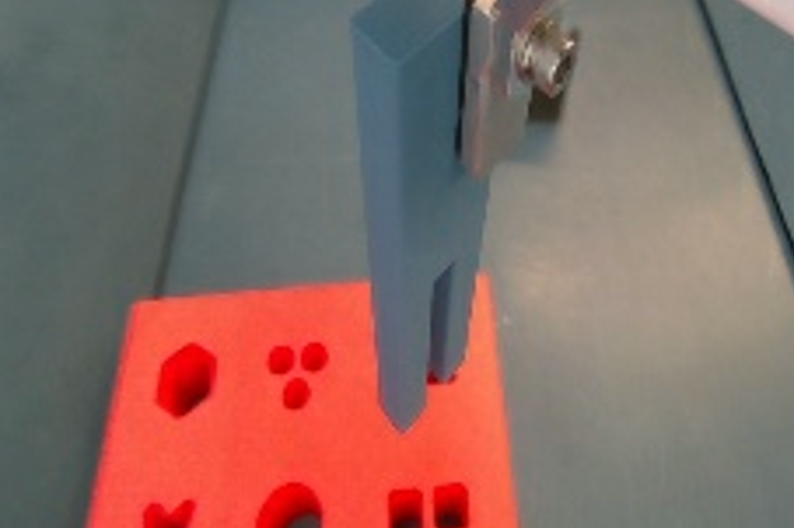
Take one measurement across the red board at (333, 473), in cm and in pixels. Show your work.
Actual size ≈ 22.8 cm
Edges: (99, 473), (508, 473)
Size in the image = 508 − 99 = 409 px
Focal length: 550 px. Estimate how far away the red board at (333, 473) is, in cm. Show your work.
Distance = focal length × actual size ÷ size in the image = 550 × 22.8 ÷ 409 = 30.7 cm
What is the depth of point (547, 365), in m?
0.388
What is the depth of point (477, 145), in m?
0.140
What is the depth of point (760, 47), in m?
0.500
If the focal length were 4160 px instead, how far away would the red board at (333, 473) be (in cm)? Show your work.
Distance = focal length × actual size ÷ size in the image = 4160 × 22.8 ÷ 409 = 231.9 cm
